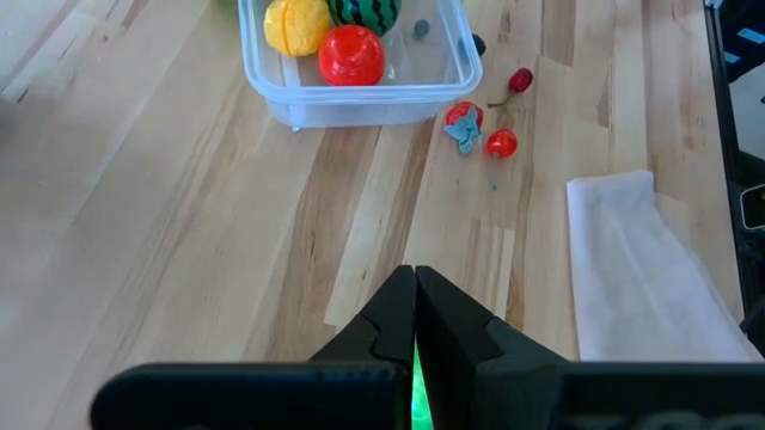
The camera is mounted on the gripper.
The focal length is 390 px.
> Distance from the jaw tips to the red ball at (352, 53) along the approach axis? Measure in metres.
About 0.230 metres, forward only.
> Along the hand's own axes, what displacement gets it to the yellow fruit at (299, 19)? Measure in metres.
Move 0.079 metres to the left, 0.099 metres up and 0.242 metres forward.
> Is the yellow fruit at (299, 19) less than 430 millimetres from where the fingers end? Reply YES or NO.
YES
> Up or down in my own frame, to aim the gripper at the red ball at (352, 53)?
In the gripper's frame, pointing straight at the red ball at (352, 53) requires the gripper to move up.
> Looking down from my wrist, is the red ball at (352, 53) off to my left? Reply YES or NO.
YES
